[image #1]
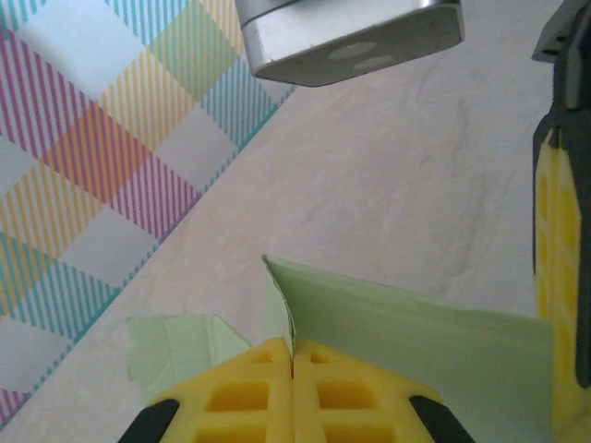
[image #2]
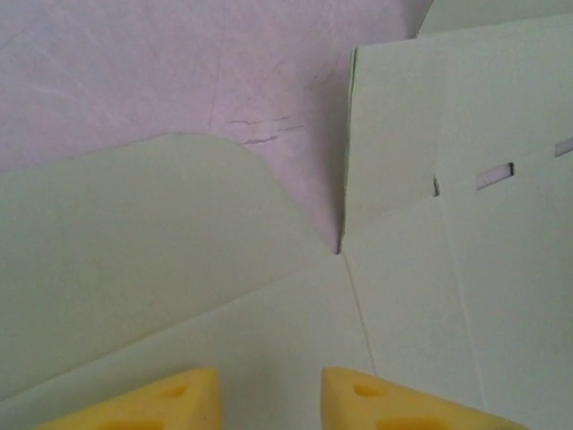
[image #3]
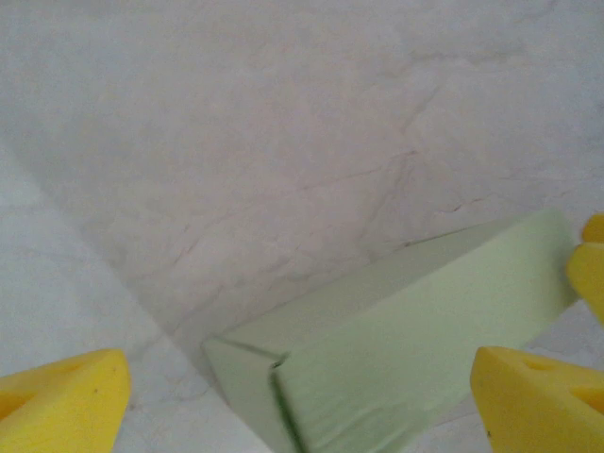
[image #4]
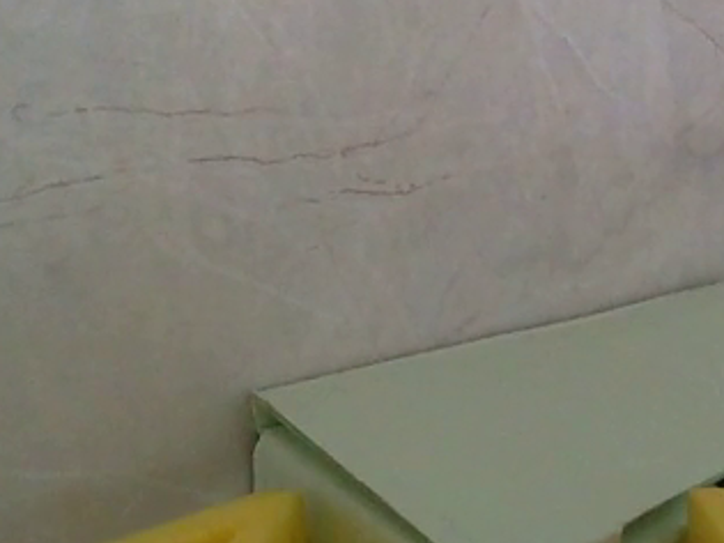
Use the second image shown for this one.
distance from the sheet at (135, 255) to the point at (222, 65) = 0.046 m
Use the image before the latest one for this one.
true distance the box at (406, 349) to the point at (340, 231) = 0.123 m
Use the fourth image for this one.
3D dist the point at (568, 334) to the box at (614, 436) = 0.031 m
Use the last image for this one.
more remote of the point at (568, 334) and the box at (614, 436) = The point at (568, 334)
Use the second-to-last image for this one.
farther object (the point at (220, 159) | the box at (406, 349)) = The point at (220, 159)
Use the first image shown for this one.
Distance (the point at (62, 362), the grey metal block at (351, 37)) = 0.536 m
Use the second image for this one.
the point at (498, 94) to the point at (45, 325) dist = 0.145 m
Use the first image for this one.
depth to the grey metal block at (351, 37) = 0.065 m
